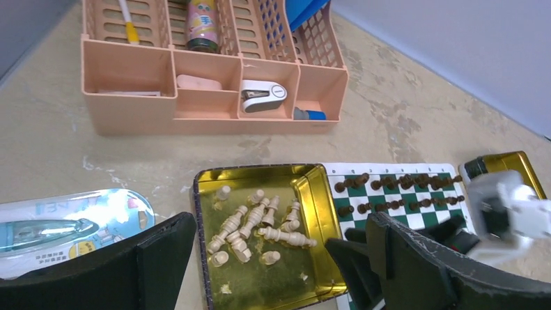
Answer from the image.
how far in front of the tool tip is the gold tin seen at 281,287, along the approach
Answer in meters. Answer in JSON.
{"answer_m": 0.06}

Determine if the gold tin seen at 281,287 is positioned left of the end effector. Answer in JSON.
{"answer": true}

